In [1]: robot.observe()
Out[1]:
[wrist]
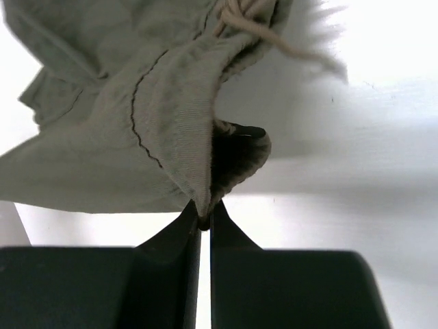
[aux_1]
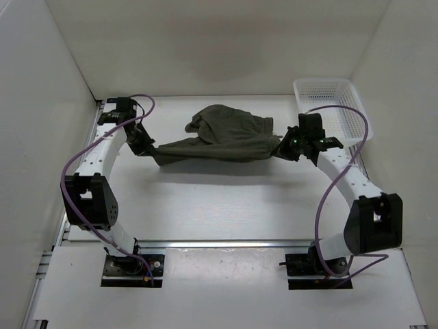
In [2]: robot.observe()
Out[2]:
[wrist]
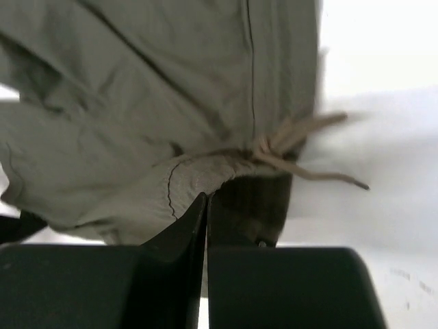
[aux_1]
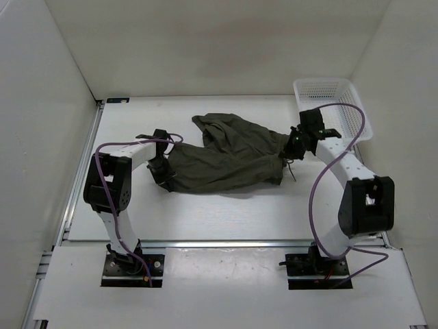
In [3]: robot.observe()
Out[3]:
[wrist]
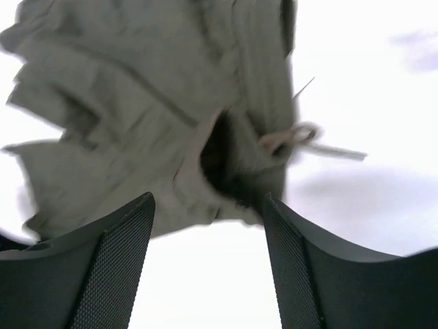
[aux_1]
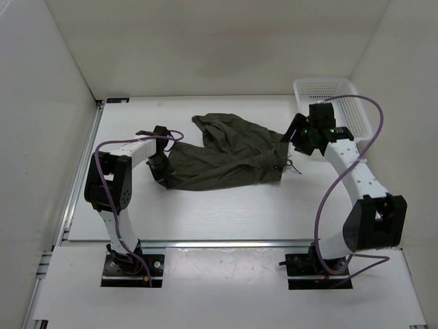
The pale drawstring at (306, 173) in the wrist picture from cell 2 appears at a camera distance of 9.0in.
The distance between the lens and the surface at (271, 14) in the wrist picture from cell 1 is 8.0in.
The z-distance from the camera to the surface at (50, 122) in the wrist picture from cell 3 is 15.0in.
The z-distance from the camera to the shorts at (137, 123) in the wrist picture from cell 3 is 14.0in.
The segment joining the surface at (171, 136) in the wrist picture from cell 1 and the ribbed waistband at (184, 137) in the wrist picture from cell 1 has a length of 0.3in.
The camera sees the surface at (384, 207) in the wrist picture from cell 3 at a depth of 10.4in.
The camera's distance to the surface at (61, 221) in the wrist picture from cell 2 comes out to 16.7in.
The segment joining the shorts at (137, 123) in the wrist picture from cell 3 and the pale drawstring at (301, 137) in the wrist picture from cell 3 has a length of 8.3in.
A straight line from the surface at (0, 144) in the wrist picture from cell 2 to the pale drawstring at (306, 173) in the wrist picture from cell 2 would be 17.2in long.
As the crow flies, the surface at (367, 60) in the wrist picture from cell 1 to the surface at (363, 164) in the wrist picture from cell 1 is 3.1in.
